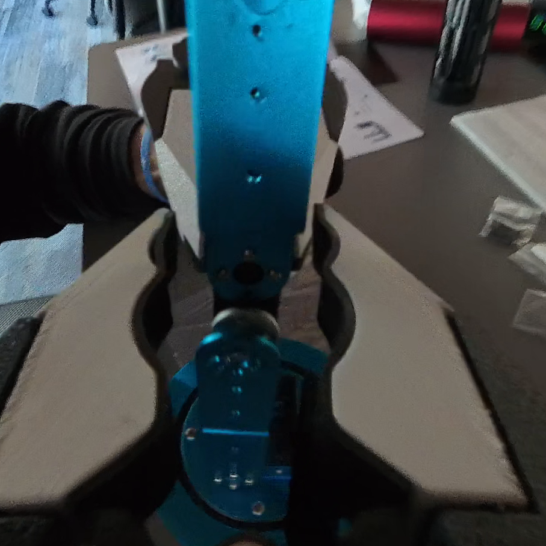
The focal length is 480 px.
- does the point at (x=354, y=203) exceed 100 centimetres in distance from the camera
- No.
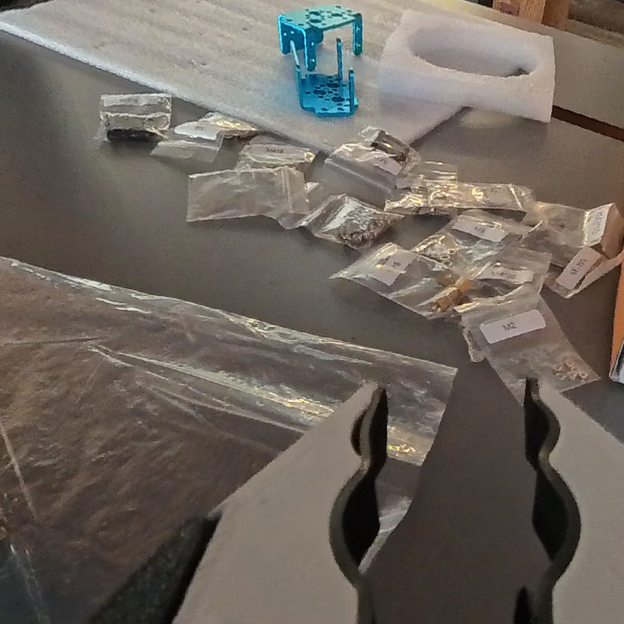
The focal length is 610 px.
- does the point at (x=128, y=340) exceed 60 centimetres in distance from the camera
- No.
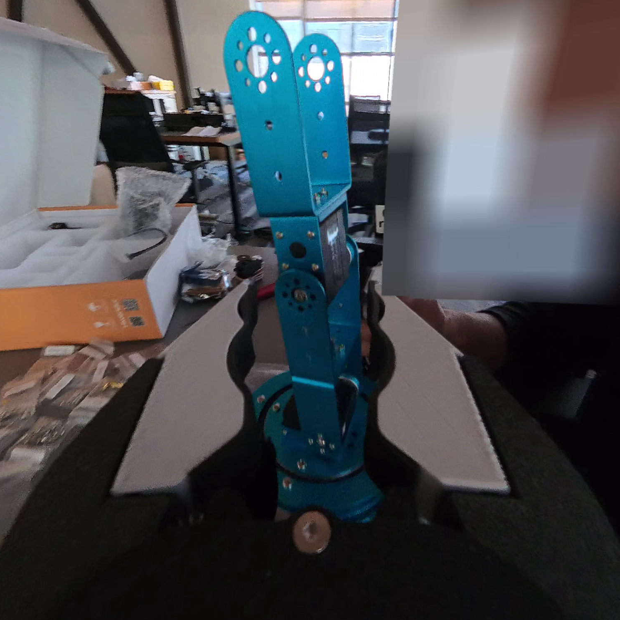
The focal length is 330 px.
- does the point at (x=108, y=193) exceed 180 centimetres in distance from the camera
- Yes.
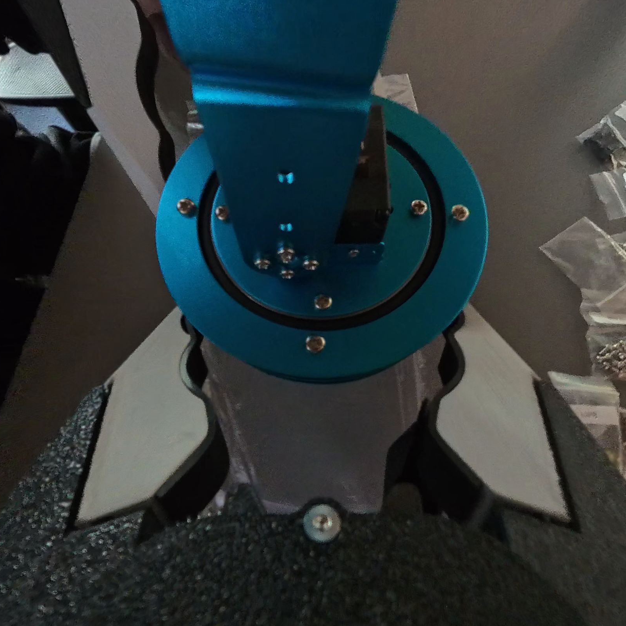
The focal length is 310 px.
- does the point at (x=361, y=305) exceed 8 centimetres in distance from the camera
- Yes.
